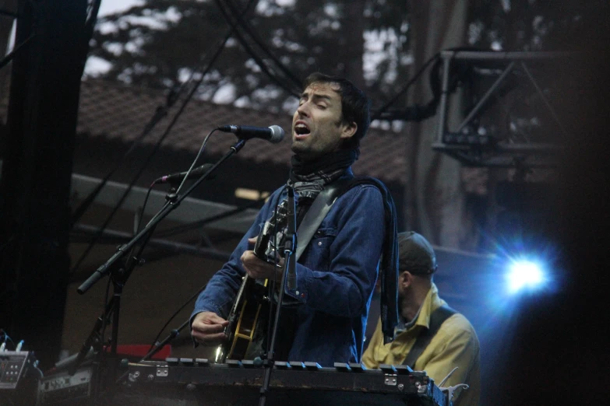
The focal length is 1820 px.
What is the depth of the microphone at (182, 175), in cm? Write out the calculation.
Opposite edges: (153, 183), (212, 166)
True span across the view ≈ 27.4 cm
Apparent span = √((212 − 153)² + (183 − 166)²) = 61 px
Distance from the camera = focal length × true span ÷ apparent span = 1820 × 27.4 ÷ 61 = 817.5 cm
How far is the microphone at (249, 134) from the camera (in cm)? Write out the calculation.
Opposite edges: (216, 129), (283, 130)
True span across the view ≈ 29.1 cm
Apparent span = √((283 − 216)² + (130 − 129)²) = 67 px
Distance from the camera = focal length × true span ÷ apparent span = 1820 × 29.1 ÷ 67 = 790.5 cm
